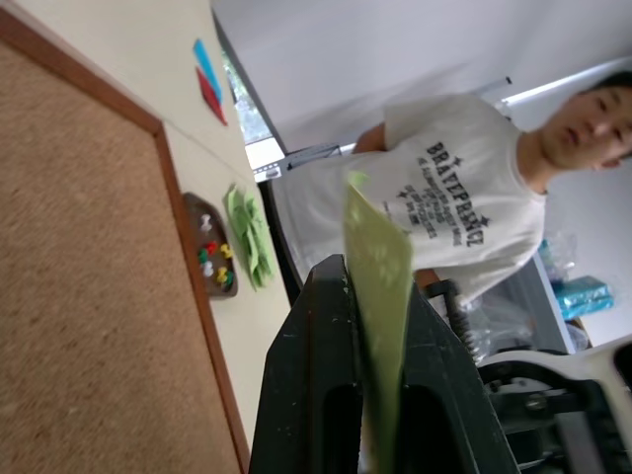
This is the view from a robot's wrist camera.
Estimate the real-world distance between the white printed T-shirt located at (x=444, y=193) and the surface at (x=558, y=376). Spell it out.

seven hundred sixty-three millimetres

If I drew a straight line from the surface at (x=617, y=157) to the surface at (x=130, y=389), how long would it be? Spell it out.

one thousand eighteen millimetres

From the camera's point of view, is the surface at (x=15, y=221) or the surface at (x=617, y=157) farther away?

the surface at (x=617, y=157)

From where this photo was taken, how far away is the white printed T-shirt located at (x=444, y=193)? Spell it out.

eight hundred sixty-two millimetres

Which is nearer in depth, the surface at (x=417, y=304) or the surface at (x=75, y=213)?

the surface at (x=417, y=304)

The surface at (x=460, y=245) is less than 600 millimetres from camera, true?

no

Estimate the real-world distance between the surface at (x=417, y=304) and the surface at (x=460, y=245). Spell it out.

eight hundred fifty-three millimetres

Tell me if the surface at (x=558, y=376) is nearer to the camera than 90 millimetres.

no

